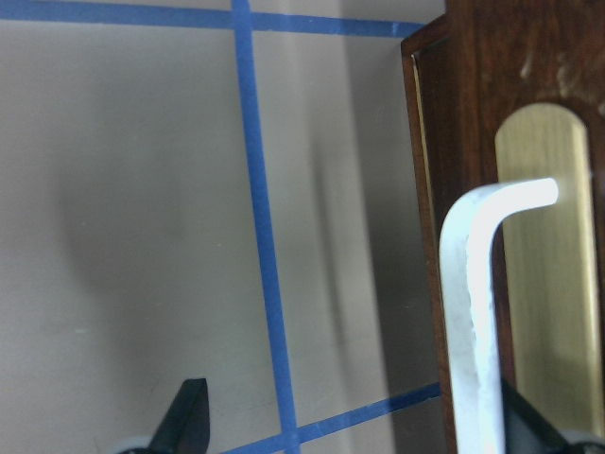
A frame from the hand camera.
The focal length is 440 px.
Q: Is the brass-coloured plate @ column 541, row 141 leftward or rightward of the gripper?
A: Right.
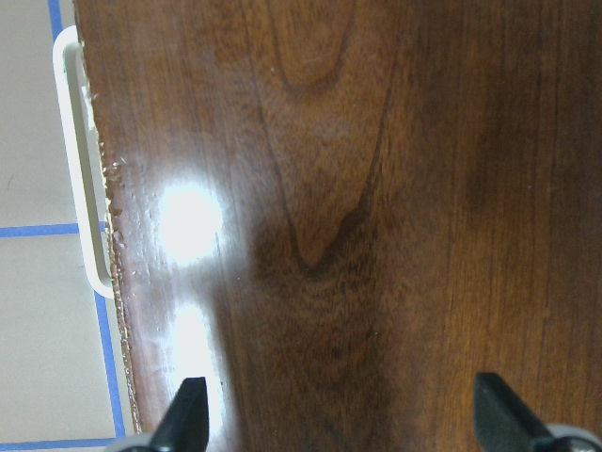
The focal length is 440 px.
Q: Is the curved cream handle @ column 66, row 49 leftward or rightward of the gripper?
A: Left.
